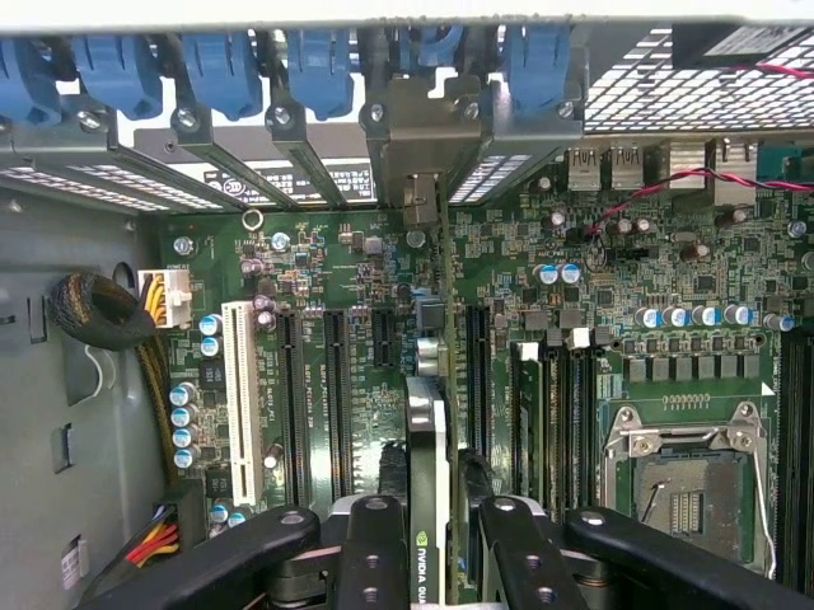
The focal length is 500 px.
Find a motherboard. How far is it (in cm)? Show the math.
Pixel: (603, 362)
Edges: (189, 328), (780, 371)
Apparent size = √((780 − 189)² + (371 − 328)²) = 593 px
True size ≈ 26.6 cm
Depth = focal length × true size ÷ apparent size = 500 × 26.6 ÷ 593 = 22.4 cm
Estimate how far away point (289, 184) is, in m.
0.17
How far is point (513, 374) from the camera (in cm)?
22.2
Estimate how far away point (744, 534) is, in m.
0.23
